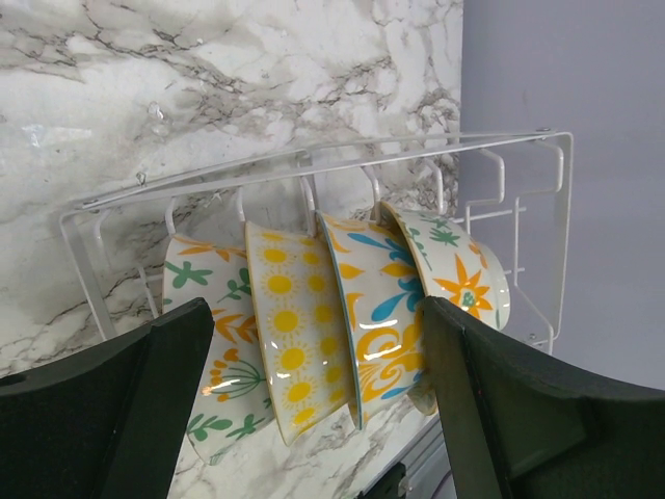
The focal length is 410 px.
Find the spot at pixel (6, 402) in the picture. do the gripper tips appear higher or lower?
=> higher
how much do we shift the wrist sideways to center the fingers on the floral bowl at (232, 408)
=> left 3.8 centimetres
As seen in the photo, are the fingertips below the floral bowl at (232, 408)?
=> no
